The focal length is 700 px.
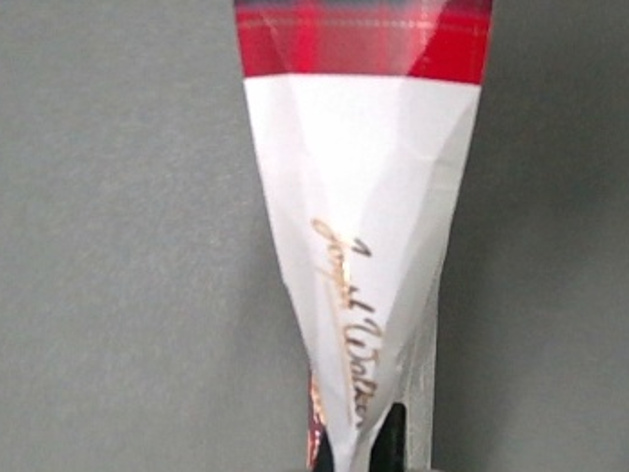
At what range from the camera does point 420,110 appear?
0.385ft

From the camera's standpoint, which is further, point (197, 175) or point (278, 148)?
point (197, 175)

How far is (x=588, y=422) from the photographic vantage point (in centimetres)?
23.2

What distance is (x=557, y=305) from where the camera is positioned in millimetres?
224

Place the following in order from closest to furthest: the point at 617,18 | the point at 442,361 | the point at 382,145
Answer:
the point at 382,145
the point at 617,18
the point at 442,361

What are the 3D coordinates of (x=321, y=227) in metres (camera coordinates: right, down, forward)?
(0.002, -0.001, 0.122)

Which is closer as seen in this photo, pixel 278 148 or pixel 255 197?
pixel 278 148

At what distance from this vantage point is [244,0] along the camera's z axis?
0.123 m

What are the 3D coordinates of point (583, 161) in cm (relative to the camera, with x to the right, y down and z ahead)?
(8.6, -2.4, 21.5)

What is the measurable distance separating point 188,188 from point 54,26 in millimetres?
60

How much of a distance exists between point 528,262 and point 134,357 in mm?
130

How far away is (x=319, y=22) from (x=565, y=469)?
187 millimetres

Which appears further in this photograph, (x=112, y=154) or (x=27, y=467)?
(x=27, y=467)

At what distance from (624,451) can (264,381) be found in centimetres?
12.7

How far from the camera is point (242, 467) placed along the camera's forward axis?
239mm

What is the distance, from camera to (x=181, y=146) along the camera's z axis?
219 millimetres

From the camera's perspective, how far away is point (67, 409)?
237mm

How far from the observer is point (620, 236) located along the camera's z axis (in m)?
0.218

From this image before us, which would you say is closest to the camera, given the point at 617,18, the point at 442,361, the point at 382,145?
the point at 382,145

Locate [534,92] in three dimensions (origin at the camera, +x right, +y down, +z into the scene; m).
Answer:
(0.069, -0.045, 0.211)

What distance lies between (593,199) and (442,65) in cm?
12.3

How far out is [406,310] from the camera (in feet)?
0.405
